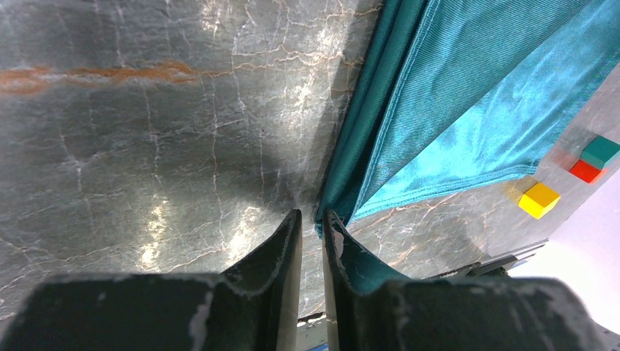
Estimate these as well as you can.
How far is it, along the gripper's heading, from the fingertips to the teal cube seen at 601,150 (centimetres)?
17.0 cm

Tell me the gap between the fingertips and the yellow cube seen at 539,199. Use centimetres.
31.6 cm

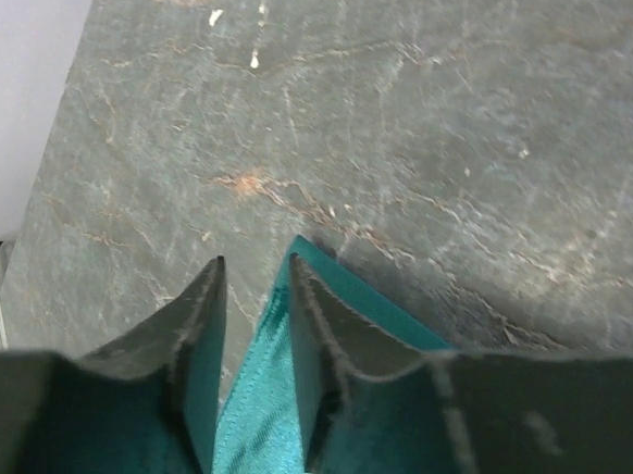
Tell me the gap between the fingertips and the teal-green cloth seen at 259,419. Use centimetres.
7.3 cm

